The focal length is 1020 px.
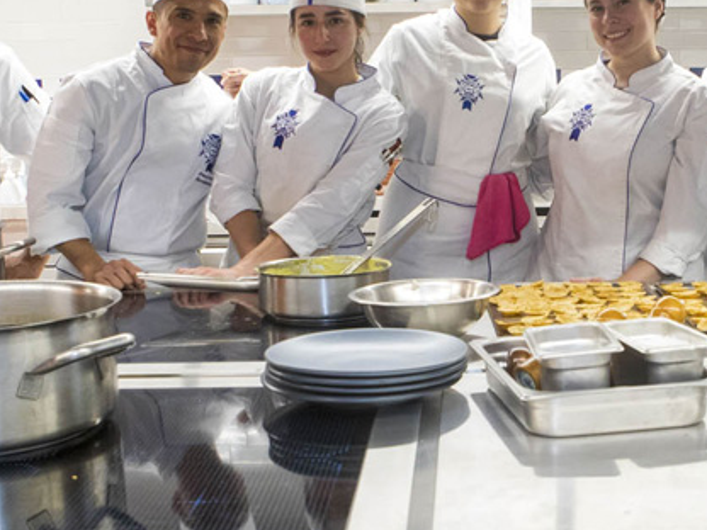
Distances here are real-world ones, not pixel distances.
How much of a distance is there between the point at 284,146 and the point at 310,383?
1.71m

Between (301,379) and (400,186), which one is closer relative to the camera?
(301,379)

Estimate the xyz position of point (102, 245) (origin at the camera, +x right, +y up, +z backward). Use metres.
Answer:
(-0.64, 0.05, -2.85)

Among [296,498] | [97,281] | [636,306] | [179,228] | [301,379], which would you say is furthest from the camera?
[179,228]

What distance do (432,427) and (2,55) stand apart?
247cm

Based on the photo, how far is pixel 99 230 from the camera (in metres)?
2.84

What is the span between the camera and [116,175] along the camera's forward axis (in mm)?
2810

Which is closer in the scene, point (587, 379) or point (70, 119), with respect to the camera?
point (587, 379)

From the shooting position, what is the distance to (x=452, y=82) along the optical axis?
9.92 feet

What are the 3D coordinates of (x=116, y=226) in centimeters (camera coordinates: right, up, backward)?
(-60, 10, -282)

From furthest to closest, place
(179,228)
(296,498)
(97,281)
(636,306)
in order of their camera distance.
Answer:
(179,228)
(97,281)
(636,306)
(296,498)

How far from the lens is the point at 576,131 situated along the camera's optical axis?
2886mm

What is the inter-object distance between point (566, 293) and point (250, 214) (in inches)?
51.5

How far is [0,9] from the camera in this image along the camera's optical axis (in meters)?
5.28

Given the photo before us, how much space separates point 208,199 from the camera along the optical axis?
298 cm

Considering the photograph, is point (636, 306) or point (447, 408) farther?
point (636, 306)

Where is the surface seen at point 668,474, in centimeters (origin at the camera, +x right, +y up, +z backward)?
(33, -22, -105)

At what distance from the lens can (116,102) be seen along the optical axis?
2.81 metres

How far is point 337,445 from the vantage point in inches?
47.9

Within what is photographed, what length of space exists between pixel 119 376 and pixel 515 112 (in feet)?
5.80

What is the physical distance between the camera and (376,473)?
3.68ft

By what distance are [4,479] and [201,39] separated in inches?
74.6

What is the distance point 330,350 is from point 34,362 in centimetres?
38
